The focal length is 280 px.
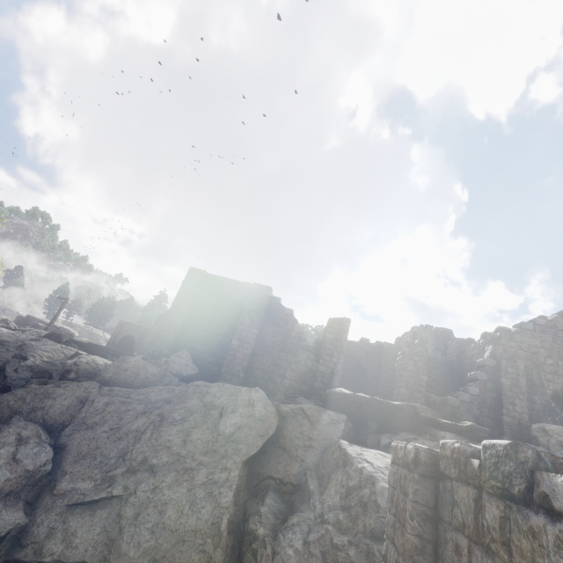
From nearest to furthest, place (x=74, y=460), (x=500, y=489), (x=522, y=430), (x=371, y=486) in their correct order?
(x=500, y=489) < (x=371, y=486) < (x=74, y=460) < (x=522, y=430)

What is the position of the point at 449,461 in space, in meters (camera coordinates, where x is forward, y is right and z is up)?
(3.47, 2.07, -2.22)

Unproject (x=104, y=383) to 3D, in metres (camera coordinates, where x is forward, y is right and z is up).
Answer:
(14.03, -8.84, -5.06)

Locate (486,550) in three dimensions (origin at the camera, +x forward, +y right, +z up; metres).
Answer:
(2.58, 1.87, -2.46)

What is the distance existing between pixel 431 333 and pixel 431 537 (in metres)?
27.1

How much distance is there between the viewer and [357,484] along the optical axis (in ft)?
24.2

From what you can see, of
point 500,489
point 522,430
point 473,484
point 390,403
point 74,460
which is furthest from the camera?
point 522,430

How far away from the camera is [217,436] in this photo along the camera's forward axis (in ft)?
33.8

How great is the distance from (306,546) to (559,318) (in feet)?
66.5

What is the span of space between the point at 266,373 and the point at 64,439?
9.43 meters

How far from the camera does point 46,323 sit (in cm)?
4128

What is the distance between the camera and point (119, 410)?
11.7 m

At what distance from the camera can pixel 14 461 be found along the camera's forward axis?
32.3ft

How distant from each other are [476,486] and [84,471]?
1215 centimetres

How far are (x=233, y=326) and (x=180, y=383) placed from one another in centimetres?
503

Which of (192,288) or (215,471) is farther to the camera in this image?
(192,288)

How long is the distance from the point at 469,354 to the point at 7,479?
981 inches

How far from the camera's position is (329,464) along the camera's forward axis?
358 inches

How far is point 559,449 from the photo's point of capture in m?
12.3

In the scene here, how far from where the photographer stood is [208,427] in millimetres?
10641

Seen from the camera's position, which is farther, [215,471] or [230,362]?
[230,362]

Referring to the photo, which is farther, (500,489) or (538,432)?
(538,432)

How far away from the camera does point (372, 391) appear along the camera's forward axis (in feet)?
67.5
